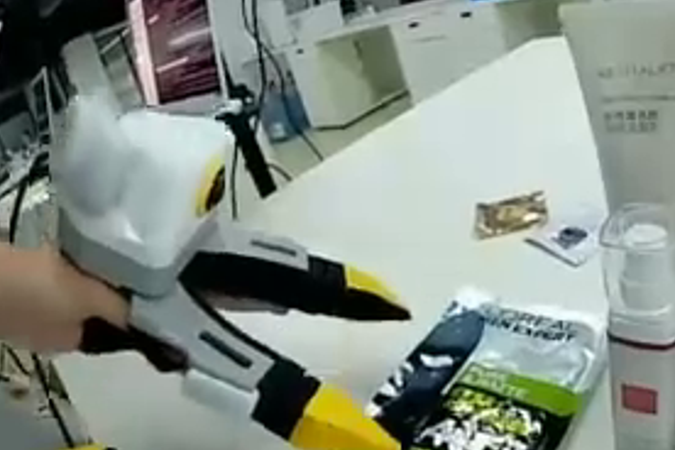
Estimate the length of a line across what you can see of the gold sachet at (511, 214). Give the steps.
Actual span ≈ 6.3 cm
Edge pixels: (475, 222), (545, 208)
Span in the image = √((545 − 475)² + (222 − 208)²) = 71 px
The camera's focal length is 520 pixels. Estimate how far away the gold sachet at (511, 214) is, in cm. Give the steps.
Depth = focal length × actual span / span in the image = 520 × 6.3 / 71 = 46.1 cm
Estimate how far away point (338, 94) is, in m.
3.812
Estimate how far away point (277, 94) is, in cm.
393.5
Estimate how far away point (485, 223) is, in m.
0.456
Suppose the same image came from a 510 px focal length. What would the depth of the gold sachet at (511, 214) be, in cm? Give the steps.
Depth = focal length × actual span / span in the image = 510 × 6.3 / 71 = 45.3 cm
